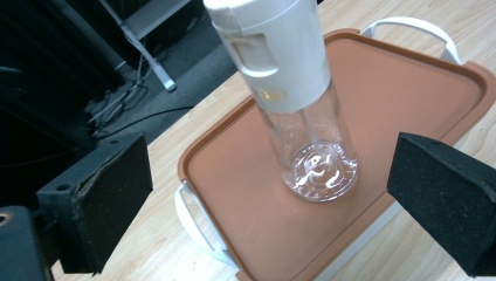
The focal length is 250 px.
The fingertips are 7.9 inches off the tabletop.
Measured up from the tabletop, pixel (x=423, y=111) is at 3.4 inches.
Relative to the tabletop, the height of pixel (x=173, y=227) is 0.0 inches.
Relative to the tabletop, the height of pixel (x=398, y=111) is 3.4 inches.
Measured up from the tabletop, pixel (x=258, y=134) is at 3.5 inches.
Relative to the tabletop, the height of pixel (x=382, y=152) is 3.4 inches.
